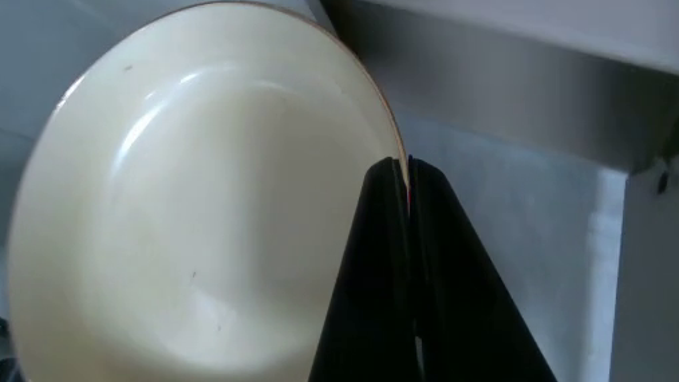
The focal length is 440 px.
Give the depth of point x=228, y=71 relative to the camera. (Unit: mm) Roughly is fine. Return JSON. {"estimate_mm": 179}
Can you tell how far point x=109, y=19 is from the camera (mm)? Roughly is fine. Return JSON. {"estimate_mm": 679}
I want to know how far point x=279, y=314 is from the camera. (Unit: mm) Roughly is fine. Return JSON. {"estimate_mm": 167}
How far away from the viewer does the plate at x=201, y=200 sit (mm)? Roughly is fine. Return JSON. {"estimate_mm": 186}
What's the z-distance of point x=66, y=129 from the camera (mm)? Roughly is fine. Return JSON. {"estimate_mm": 178}
